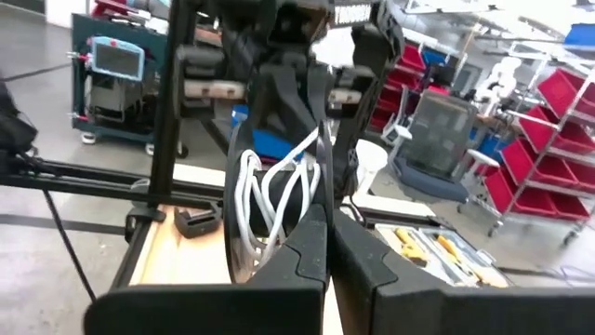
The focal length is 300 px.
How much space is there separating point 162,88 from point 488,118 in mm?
3464

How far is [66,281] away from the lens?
3.921 ft

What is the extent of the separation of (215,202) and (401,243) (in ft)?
1.339

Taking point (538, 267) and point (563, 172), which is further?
point (563, 172)

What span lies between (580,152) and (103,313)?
3.712m

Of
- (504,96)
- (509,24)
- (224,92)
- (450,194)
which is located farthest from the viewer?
(509,24)

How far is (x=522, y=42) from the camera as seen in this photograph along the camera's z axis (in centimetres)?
474.9

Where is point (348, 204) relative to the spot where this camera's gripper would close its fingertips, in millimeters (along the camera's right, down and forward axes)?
(108, 66, 618)

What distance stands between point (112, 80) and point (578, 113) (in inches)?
144.92

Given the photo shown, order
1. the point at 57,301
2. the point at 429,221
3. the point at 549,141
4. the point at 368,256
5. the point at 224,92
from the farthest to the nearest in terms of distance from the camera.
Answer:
the point at 549,141 → the point at 57,301 → the point at 429,221 → the point at 224,92 → the point at 368,256

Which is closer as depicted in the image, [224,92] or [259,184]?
[259,184]

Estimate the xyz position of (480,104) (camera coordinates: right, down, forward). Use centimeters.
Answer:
(192.2, -68.3, 316.7)

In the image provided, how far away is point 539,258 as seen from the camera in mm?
2727

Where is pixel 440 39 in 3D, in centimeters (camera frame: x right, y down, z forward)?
(241.7, -221.6, 510.9)

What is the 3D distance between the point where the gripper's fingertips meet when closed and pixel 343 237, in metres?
0.030

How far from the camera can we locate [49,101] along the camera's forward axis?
2.658 metres

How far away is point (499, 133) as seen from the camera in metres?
3.171

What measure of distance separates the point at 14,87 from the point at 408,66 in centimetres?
472.1

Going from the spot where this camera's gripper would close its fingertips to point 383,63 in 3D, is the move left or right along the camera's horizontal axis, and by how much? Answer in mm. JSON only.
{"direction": "right", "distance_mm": 143}

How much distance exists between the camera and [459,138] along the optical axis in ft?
8.246

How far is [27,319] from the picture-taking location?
1.036 meters

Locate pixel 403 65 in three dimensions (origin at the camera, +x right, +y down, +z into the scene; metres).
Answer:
(1.603, -1.579, 4.573)

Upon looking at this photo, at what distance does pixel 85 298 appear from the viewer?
1.155 m

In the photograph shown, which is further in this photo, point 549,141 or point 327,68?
point 549,141

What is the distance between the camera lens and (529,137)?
2720mm

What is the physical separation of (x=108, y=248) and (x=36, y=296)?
1.010 feet

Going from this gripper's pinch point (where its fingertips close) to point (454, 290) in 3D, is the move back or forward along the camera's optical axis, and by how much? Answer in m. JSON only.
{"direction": "back", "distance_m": 0.074}
